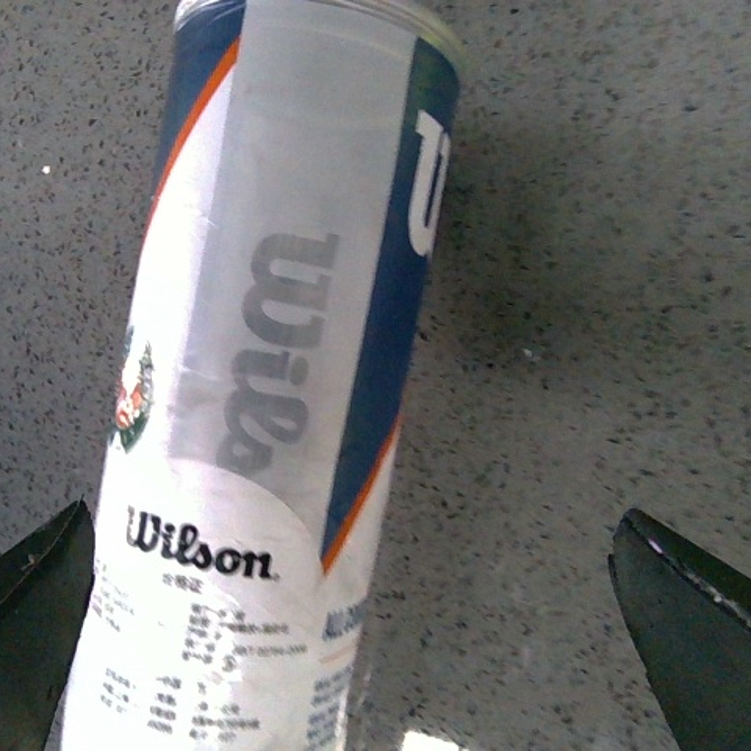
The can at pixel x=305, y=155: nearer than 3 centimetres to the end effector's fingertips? no
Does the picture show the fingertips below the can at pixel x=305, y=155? yes
